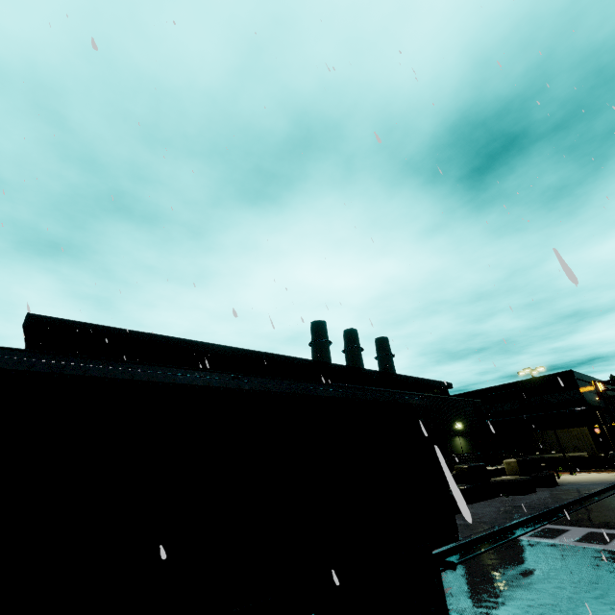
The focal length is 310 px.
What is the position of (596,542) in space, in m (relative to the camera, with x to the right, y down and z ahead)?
(9.04, 7.35, 9.62)

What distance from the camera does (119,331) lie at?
61.6ft

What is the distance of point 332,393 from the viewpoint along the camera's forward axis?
18.6 ft

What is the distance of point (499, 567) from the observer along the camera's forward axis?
26.7 ft

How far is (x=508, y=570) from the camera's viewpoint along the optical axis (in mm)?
7902

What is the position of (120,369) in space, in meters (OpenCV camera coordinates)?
(-2.31, 0.76, 3.79)

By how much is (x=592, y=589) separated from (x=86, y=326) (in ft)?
74.0

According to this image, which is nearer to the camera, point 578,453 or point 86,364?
point 86,364

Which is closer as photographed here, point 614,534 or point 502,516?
point 614,534

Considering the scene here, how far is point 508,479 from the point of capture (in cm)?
1888

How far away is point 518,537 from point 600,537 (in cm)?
238

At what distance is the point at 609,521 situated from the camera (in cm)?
1209

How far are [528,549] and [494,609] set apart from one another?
490cm

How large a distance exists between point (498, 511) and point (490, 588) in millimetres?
8966

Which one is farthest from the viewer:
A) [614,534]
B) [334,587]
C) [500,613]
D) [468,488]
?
[468,488]

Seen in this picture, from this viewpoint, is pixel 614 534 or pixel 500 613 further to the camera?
pixel 614 534

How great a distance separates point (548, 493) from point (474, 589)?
16397 millimetres

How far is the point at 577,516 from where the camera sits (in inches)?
523

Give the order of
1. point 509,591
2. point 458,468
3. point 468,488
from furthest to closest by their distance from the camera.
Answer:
point 458,468 > point 468,488 > point 509,591

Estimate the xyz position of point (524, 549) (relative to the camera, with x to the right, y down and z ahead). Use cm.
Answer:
(668, 745, 948)

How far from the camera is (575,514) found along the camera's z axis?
13.7 metres

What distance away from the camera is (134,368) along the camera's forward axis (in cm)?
393

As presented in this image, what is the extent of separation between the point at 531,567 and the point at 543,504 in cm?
965
